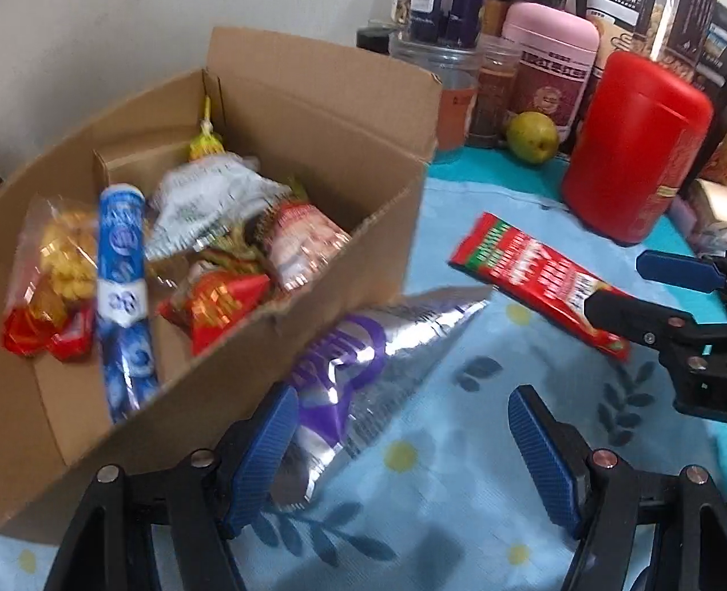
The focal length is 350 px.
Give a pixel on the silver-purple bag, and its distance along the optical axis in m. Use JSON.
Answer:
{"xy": [356, 382], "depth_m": 0.124}

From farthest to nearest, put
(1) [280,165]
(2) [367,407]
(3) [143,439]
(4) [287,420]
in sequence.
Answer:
(1) [280,165] > (2) [367,407] > (4) [287,420] > (3) [143,439]

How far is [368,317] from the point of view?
0.144m

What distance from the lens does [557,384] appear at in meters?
0.164

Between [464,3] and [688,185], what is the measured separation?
0.957ft

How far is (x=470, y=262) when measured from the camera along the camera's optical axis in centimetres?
20.8

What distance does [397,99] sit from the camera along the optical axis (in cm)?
13.1

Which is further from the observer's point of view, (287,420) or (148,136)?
(148,136)

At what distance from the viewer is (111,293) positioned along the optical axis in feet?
0.432

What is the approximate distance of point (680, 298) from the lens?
0.198 metres

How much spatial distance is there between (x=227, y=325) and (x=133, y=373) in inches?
1.98

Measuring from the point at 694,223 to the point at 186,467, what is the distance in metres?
0.424

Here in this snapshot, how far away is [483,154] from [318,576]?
35.3 centimetres

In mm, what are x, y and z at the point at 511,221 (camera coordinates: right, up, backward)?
(109, 55, -240)

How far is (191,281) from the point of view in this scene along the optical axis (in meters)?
0.166

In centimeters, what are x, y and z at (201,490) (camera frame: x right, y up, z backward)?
(-3.7, -4.3, -6.4)

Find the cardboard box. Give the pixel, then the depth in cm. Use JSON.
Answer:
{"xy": [310, 96], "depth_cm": 16.3}

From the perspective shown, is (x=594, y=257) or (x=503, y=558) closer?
(x=503, y=558)

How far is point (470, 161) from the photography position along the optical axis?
0.986 feet
